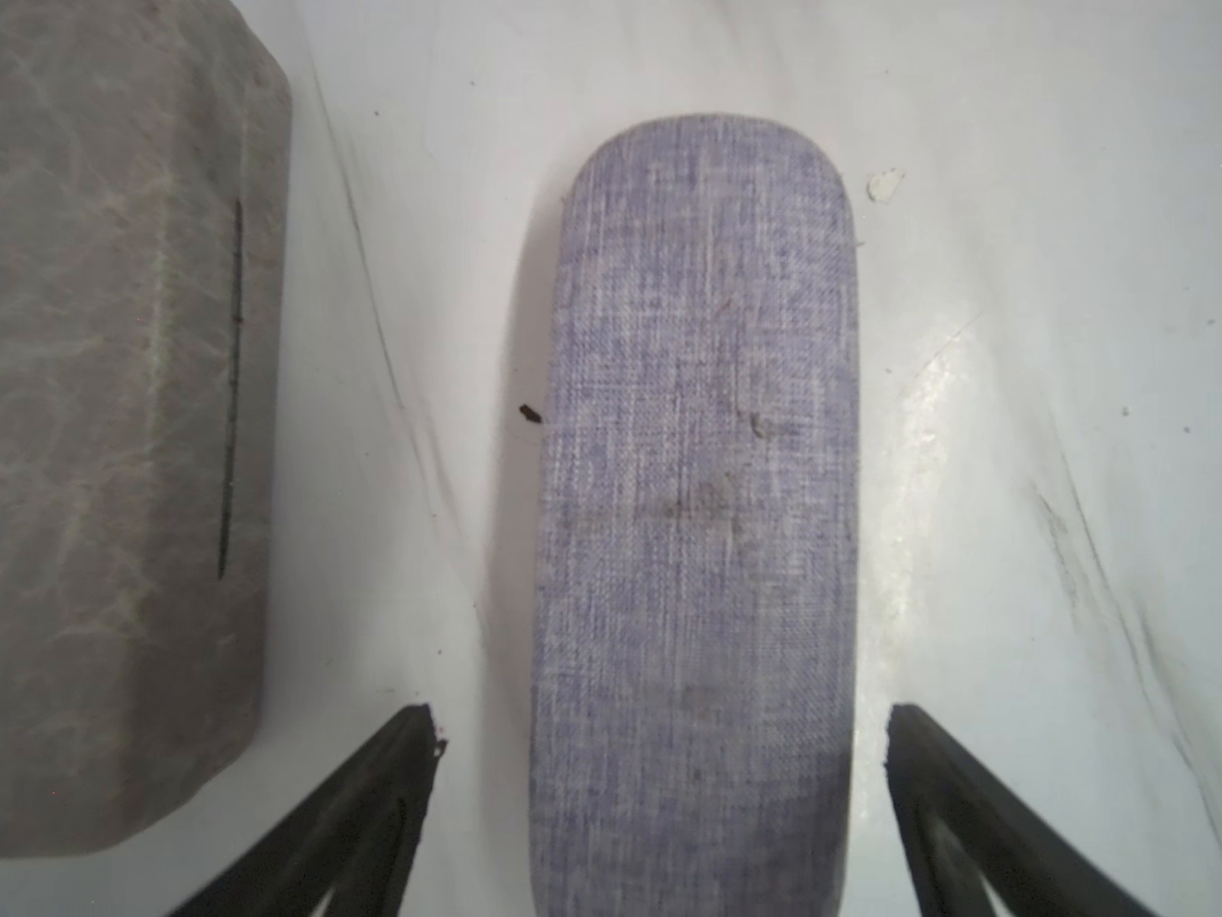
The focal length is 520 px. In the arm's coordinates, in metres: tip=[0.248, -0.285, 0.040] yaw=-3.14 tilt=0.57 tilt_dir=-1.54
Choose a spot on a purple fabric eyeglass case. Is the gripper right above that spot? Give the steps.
Purple fabric eyeglass case: at (698, 477)
Where the gripper would land: (662, 738)
Offset right in the picture ≈ 0.006 m
Offset up in the picture ≈ 0.045 m
Picture right, in the arm's axes = (cos(yaw), sin(yaw)) = (cos(-3.14), sin(-3.14)) = (-1.000, -0.002)
Picture up, in the arm's axes = (-sin(yaw), cos(yaw)) = (0.002, -1.000)
Move = offset right × picture right + offset up × picture up = 0.006 × (-1.000, -0.002) + 0.045 × (0.002, -1.000) = (-0.006, -0.045) m
New position = tip + move = (0.248, -0.285) + (-0.006, -0.045) = (0.242, -0.330) m
Length of the move = √((-0.006)² + (-0.045)²) = 0.045 m
Lined up (within 0.02 m)? 0.045 ≥ 0.02, so no
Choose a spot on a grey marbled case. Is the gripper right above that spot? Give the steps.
Grey marbled case: at (94, 396)
Where the gripper would land: (662, 738)
Offset right in the picture ≈ -0.103 m
Offset up in the picture ≈ 0.059 m
Picture right, in the arm's axes = (cos(yaw), sin(yaw)) = (cos(-3.14), sin(-3.14)) = (-1.000, -0.002)
Picture up, in the arm's axes = (-sin(yaw), cos(yaw)) = (0.002, -1.000)
Move = offset right × picture right + offset up × picture up = -0.103 × (-1.000, -0.002) + 0.059 × (0.002, -1.000) = (0.103, -0.059) m
New position = tip + move = (0.248, -0.285) + (0.103, -0.059) = (0.351, -0.344) m
Length of the move = √(0.103² + (-0.059)²) = 0.119 m
Lined up (within 0.02 m)? 0.119 ≥ 0.02, so no
